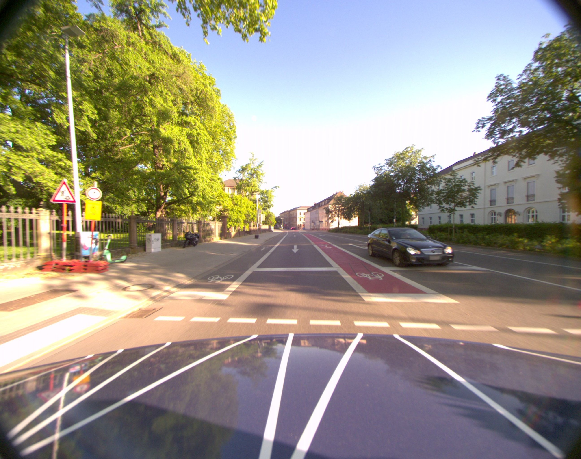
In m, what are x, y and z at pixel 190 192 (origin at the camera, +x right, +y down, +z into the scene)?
(-8.39, -3.30, 17.00)

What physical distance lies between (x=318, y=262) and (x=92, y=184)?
14.3 meters

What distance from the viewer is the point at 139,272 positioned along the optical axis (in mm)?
7595

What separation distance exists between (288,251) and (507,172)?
41.0m

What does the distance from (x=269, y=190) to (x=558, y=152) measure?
4320cm

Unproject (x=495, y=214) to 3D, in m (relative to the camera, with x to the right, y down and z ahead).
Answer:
(35.25, -2.98, 35.29)

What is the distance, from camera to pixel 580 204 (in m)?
14.4

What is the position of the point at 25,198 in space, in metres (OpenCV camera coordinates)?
(-22.58, -2.84, 17.29)

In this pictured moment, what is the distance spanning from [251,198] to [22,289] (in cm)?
4931

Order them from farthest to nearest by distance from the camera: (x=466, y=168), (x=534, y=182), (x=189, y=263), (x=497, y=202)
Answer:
(x=466, y=168) → (x=497, y=202) → (x=534, y=182) → (x=189, y=263)

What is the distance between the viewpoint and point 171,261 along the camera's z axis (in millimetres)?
9827

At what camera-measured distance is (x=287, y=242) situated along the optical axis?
21122mm

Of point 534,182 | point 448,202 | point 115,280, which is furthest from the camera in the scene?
point 534,182

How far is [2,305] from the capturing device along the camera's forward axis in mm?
4429

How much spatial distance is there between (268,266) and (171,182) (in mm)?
8852

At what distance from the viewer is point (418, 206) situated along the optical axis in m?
26.1

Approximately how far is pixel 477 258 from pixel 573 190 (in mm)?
14000

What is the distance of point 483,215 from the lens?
121ft

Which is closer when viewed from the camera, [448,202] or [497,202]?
[448,202]

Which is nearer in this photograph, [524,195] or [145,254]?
[145,254]

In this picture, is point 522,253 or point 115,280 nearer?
point 115,280

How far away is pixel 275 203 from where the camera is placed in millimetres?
56857

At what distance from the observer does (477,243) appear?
588 inches
